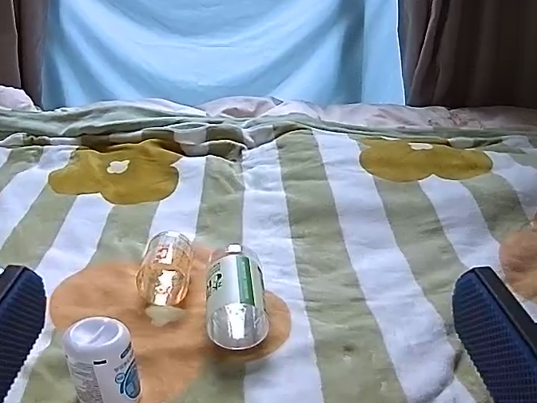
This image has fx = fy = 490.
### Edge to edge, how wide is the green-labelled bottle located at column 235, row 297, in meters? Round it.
0.06 m.

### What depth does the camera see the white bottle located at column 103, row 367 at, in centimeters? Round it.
37 cm.

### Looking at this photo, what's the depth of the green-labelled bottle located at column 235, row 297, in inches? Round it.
18 in.

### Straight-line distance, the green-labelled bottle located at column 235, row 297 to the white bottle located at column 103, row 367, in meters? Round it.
0.15 m.

